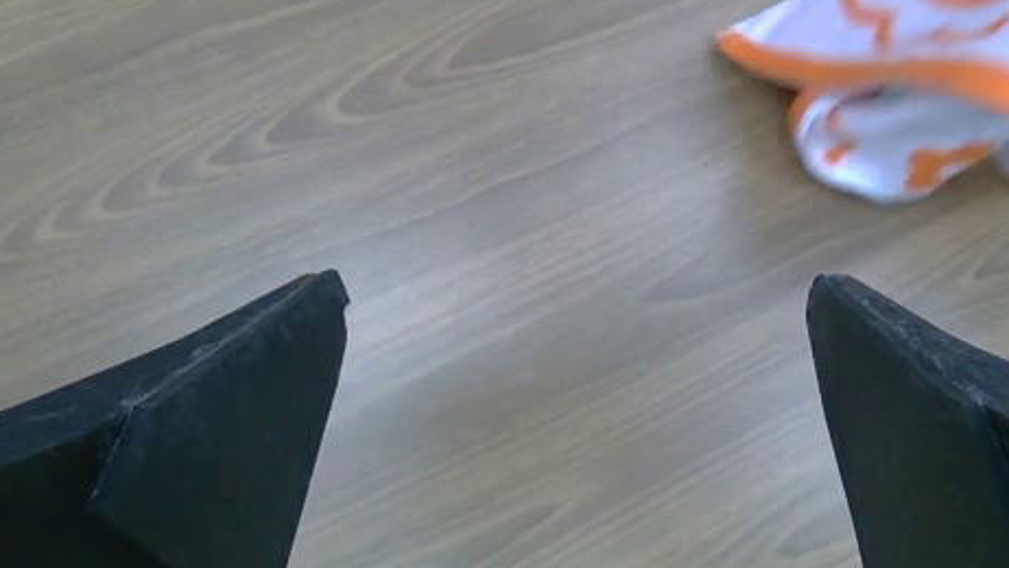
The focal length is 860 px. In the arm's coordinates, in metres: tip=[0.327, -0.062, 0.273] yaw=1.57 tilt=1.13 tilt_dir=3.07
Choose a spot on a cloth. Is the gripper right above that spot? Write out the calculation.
Cloth: pixel (955, 62)
Where the gripper would land: (514, 356)
Offset right in the picture: about 0.157 m
Offset up in the picture: about 0.104 m
Picture right, in the arm's axes = (cos(yaw), sin(yaw)) = (cos(1.57), sin(1.57)) = (0.001, 1.000)
Picture up, in the arm's axes = (-sin(yaw), cos(yaw)) = (-1.000, 0.001)
Move = offset right * picture right + offset up * picture up = 0.157 * (0.001, 1.000) + 0.104 * (-1.000, 0.001) = (-0.104, 0.157) m
Goal = tip + move = (0.327, -0.062) + (-0.104, 0.157) = (0.223, 0.095) m
Length of the move = sqrt((-0.104)^2 + 0.157^2) = 0.188 m
Lined up (within 0.02 m)? 0.188 >= 0.02, so no
